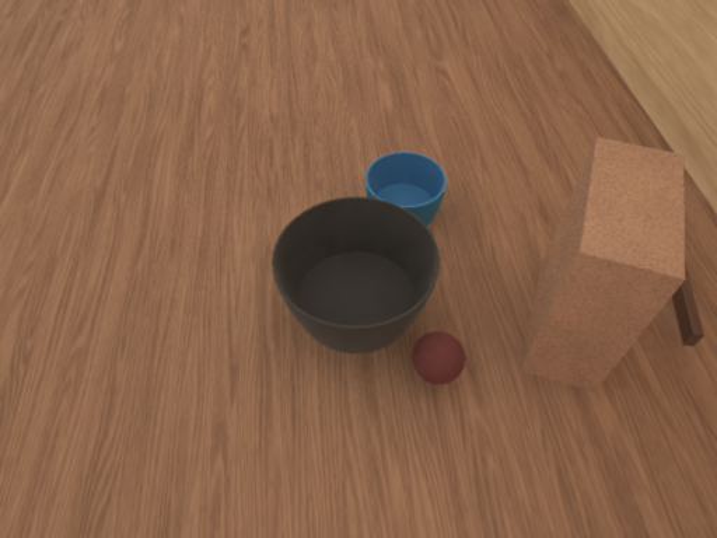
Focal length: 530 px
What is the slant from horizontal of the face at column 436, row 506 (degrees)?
0°
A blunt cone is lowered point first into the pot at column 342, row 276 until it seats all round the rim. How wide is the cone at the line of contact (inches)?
7.0 in
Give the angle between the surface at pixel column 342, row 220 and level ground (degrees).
79°
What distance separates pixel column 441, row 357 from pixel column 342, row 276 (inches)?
7.0 in
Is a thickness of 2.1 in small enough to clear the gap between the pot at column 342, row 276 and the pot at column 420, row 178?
no
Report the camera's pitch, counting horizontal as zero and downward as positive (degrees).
52°
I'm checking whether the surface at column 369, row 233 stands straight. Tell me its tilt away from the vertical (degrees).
14°
